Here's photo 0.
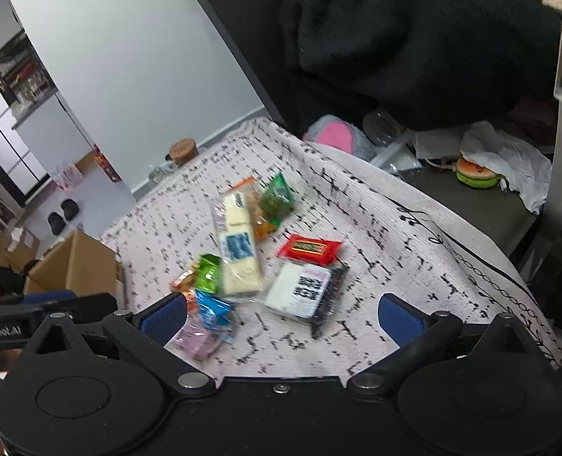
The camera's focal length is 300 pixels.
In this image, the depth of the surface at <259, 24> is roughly 367 mm.
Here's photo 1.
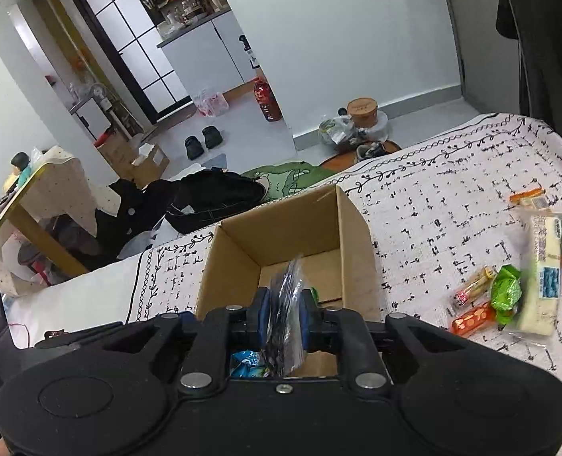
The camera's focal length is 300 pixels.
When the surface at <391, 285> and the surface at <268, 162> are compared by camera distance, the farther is the surface at <268, 162>.
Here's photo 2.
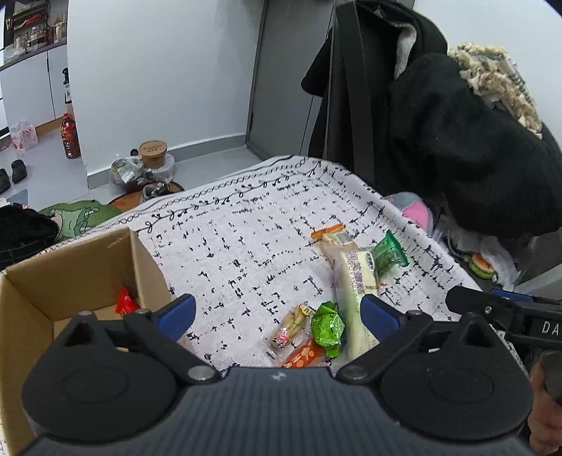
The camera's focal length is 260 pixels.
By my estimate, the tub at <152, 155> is 1019 mm from the camera.
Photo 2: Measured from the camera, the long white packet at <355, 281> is 247 mm away.
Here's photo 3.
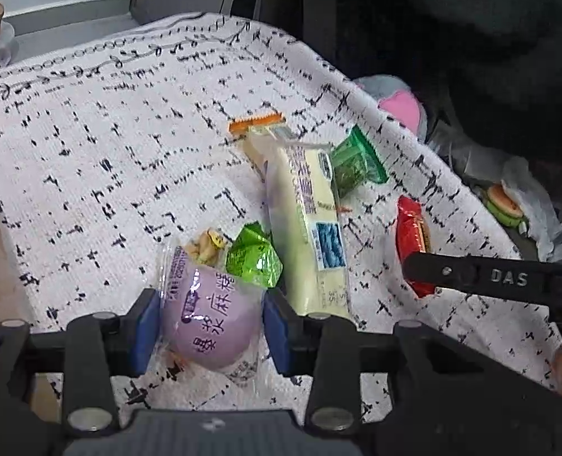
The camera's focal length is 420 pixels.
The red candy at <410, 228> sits 259 mm from the camera.
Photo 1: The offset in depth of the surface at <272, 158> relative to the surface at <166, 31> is -553 mm.
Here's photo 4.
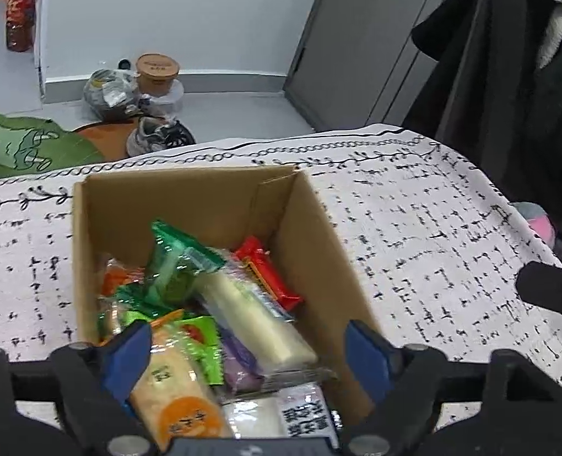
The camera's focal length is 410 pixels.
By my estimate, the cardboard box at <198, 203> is 277 mm from the camera.
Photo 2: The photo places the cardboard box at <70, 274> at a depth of 182 mm.
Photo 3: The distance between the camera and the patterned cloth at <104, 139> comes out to 274 mm.
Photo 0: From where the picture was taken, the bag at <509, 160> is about 290 mm away.
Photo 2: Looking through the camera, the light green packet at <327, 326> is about 232 mm away.
